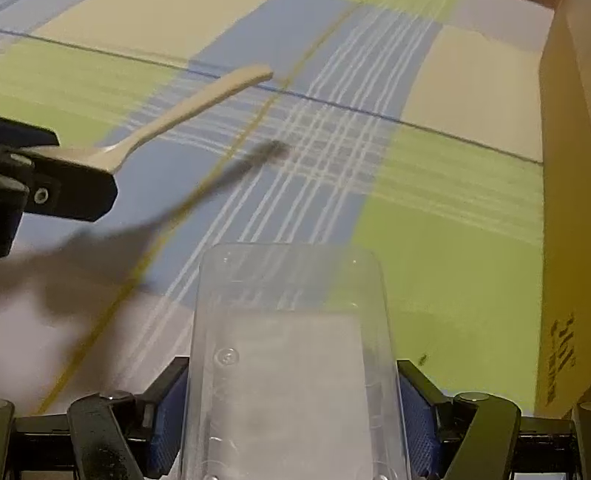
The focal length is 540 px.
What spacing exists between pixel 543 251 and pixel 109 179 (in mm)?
202

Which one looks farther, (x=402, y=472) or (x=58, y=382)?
(x=58, y=382)

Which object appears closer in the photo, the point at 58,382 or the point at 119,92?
the point at 58,382

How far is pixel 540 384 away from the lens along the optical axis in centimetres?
19.5

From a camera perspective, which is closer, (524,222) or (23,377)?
(23,377)

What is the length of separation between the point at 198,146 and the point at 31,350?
0.143m

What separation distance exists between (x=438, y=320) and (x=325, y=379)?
111 mm

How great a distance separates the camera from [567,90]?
273mm

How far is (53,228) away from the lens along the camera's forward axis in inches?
9.37

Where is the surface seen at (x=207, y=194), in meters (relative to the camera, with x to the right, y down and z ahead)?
(-0.042, -0.022, 0.263)

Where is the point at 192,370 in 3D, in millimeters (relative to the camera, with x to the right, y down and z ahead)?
(-24, 30, 125)

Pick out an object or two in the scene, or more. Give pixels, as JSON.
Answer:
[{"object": "clear plastic tray", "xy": [292, 379]}]

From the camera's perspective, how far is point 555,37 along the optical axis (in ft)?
1.121

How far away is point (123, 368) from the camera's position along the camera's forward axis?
0.192m

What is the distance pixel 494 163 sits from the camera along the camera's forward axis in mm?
303

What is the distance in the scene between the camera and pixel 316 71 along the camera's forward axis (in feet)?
1.169

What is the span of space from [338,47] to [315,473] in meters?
0.337

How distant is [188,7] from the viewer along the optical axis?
0.420 metres
